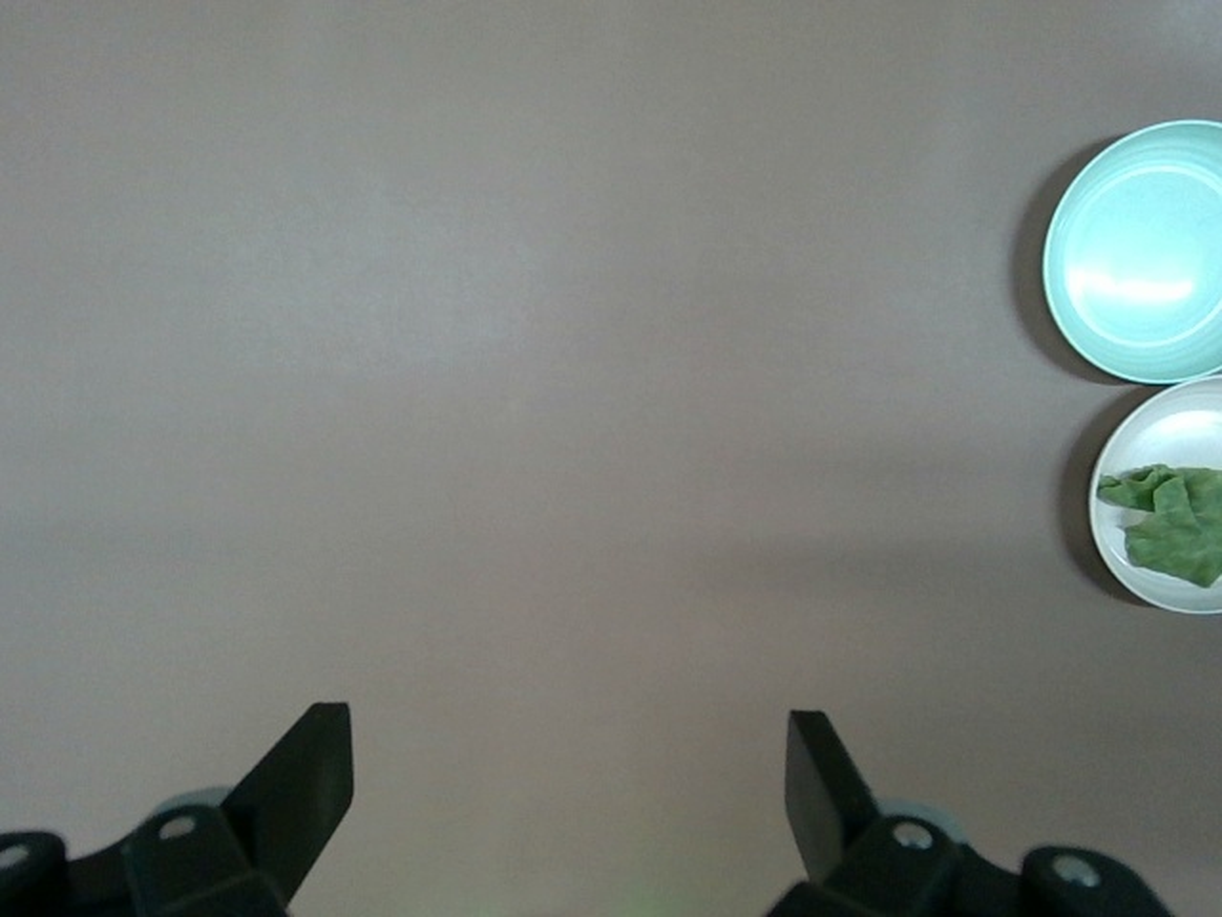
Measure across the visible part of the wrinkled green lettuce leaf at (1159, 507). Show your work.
Real span ≈ 9.3 cm
Edges: (1159, 465), (1159, 572)
Apparent span = 572 - 465 = 107 px
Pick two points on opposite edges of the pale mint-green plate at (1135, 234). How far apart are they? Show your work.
Real span ≈ 18.9 cm
Edges: (1132, 134), (1132, 379)
Apparent span = 379 - 134 = 245 px
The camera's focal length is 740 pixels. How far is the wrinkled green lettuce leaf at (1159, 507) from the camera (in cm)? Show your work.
Distance from the camera = focal length × real span / apparent span = 740 × 9.3 / 107 = 64.3 cm
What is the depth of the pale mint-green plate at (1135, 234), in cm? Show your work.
Distance from the camera = focal length × real span / apparent span = 740 × 18.9 / 245 = 57.1 cm
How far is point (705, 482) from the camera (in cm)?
63.3
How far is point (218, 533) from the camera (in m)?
0.65
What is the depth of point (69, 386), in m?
0.64
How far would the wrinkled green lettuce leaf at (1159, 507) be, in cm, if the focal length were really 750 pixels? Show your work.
Distance from the camera = focal length × real span / apparent span = 750 × 9.3 / 107 = 65.2 cm
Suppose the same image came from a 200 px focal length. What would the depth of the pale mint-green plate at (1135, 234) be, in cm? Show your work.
Distance from the camera = focal length × real span / apparent span = 200 × 18.9 / 245 = 15.4 cm
